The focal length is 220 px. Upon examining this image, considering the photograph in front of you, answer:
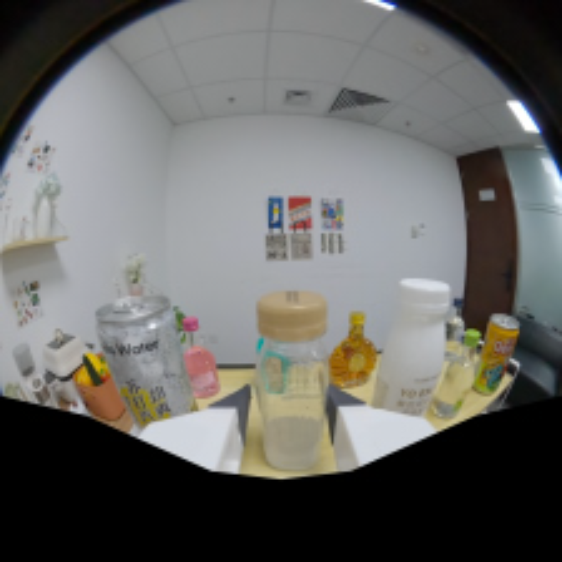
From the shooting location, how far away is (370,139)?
5.921 ft

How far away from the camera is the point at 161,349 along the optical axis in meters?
0.104

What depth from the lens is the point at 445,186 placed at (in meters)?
1.966

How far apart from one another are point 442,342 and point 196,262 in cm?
198.7

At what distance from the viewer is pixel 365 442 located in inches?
2.46

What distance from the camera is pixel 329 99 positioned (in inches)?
54.79

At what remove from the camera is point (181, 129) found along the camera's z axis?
162.4 cm

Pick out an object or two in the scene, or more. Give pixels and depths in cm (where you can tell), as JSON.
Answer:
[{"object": "amber bottle", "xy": [352, 355], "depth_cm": 23.8}, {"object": "yellow shelf", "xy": [33, 244]}, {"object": "tall white bottle", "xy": [415, 352], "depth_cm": 11.8}, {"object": "glass jar", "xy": [292, 390]}, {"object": "clear bottle", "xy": [455, 377]}, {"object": "yellow can", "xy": [498, 355]}]

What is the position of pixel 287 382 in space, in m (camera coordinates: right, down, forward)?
(0.003, 0.050, 0.102)

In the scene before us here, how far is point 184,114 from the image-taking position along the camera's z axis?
144.6cm

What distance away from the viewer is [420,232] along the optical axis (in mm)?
2028

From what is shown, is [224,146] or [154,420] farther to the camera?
[224,146]

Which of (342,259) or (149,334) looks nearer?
(149,334)

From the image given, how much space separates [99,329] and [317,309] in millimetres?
121

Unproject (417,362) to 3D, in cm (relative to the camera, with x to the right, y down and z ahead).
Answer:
(8.9, 5.2, 11.6)

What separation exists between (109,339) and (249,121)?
2270 millimetres

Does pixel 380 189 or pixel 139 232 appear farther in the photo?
pixel 380 189

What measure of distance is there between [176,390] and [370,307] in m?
2.240
